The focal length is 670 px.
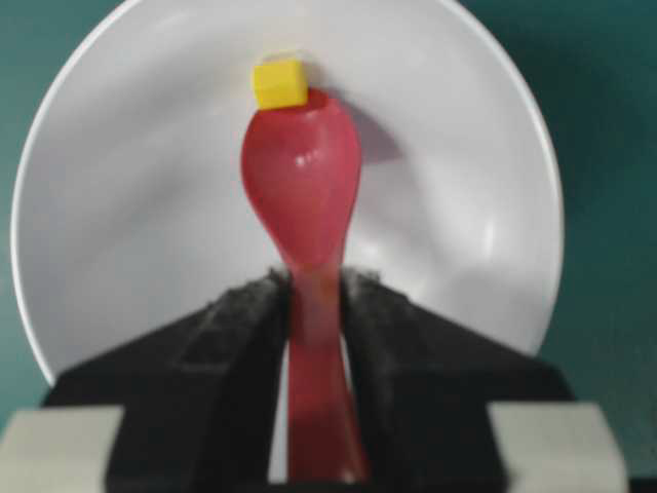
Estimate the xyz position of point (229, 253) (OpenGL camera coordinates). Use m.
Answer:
(-0.031, 0.001, -0.219)

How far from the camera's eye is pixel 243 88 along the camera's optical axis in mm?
205

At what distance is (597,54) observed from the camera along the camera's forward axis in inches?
8.08

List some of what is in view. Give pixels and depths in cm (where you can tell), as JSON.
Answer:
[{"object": "yellow block", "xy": [279, 83], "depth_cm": 19.2}, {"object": "white bowl", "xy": [124, 205], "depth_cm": 20.4}, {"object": "pink-red spoon", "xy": [303, 196]}]

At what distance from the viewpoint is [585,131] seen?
0.206 metres

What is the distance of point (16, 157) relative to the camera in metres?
0.248

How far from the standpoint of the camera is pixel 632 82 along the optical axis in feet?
0.667

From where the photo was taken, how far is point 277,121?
7.55 inches

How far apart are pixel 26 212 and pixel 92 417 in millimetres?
122

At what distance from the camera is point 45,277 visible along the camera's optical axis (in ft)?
0.610

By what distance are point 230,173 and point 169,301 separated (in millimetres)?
46

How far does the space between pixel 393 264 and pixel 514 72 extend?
0.234ft

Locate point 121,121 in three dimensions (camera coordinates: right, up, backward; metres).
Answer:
(-0.059, 0.039, -0.194)

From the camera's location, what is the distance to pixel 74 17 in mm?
243

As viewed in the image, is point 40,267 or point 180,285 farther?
point 180,285

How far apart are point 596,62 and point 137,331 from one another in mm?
164

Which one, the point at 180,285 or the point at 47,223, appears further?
the point at 180,285

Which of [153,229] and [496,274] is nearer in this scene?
[496,274]
